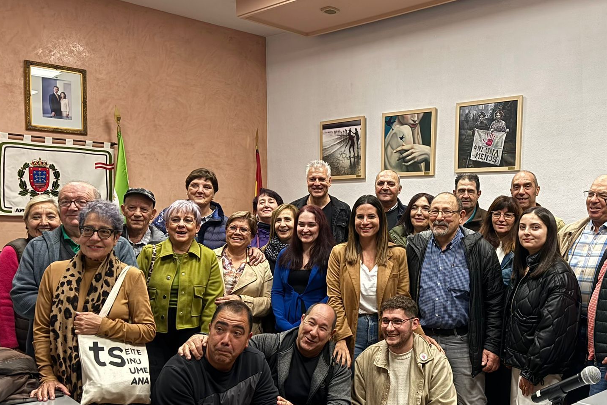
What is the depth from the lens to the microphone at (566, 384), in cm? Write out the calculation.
Opposite edges: (535, 402), (600, 370)
Actual size across the line of sight ≈ 23.2 cm
Size in pixels = √((600 − 535)² + (402 − 370)²) = 72 px
Focal length ≈ 590 px
Distance from the camera = focal length × actual size ÷ size in pixels = 590 × 23.2 ÷ 72 = 190.1 cm
